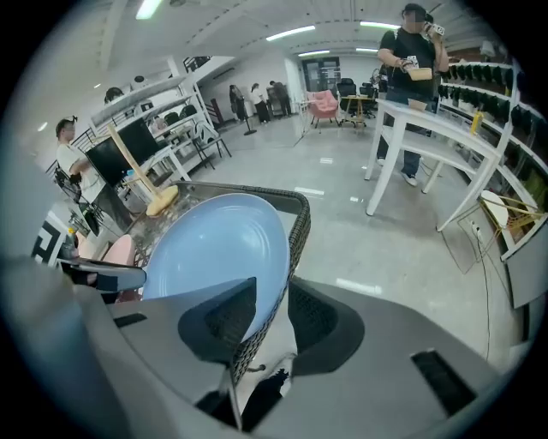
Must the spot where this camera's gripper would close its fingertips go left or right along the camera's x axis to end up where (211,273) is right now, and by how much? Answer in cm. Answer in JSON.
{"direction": "left", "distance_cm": 7.9}

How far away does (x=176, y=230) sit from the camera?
183 mm

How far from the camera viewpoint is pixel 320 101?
2.26m

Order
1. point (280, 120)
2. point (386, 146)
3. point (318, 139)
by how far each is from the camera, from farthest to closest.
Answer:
point (280, 120) → point (318, 139) → point (386, 146)

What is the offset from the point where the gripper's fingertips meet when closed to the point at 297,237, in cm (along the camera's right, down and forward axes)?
(4.6, -1.9, 10.0)

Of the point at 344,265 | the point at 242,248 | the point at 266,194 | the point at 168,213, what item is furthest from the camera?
the point at 344,265

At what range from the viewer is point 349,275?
689 mm

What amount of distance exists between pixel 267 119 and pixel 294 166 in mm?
3785

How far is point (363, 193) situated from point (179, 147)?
9.308ft

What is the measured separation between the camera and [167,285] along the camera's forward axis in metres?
0.15

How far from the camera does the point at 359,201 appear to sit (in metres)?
1.01

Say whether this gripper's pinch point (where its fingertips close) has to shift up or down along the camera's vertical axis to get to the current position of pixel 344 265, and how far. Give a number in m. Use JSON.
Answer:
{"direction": "down", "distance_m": 0.256}

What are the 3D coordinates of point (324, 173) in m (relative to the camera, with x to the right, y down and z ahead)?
(0.581, -0.491, 1.372)

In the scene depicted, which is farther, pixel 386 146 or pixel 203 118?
pixel 203 118

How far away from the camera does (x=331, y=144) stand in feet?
6.08

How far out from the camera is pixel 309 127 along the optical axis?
269.5cm

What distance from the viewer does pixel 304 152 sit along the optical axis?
1.82 m

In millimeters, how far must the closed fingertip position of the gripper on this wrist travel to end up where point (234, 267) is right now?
68

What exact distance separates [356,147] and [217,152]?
2.92m

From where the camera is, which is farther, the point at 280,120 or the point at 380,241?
the point at 280,120

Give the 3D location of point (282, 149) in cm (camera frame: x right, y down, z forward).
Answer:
(14.3, -114.6, 205.6)

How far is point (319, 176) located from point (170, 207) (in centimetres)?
137.6

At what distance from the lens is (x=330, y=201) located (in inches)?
43.08

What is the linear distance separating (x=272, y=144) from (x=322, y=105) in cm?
161.8

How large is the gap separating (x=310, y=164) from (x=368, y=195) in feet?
2.71

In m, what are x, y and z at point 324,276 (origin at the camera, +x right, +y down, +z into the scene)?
(0.317, 0.369, 0.728)
